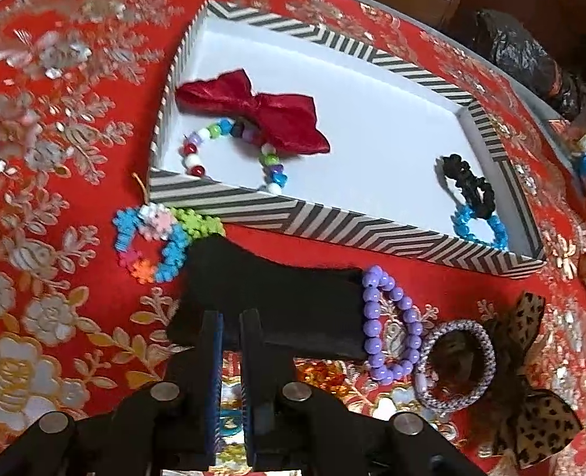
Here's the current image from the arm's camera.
pixel (x=466, y=264) z distance from camera (cm) ... 25.5
distance camera to pixel (x=197, y=191) (cm) ... 17.9
depth at pixel (x=216, y=132) (cm) ... 23.4
pixel (x=184, y=468) observed depth (cm) ... 6.5
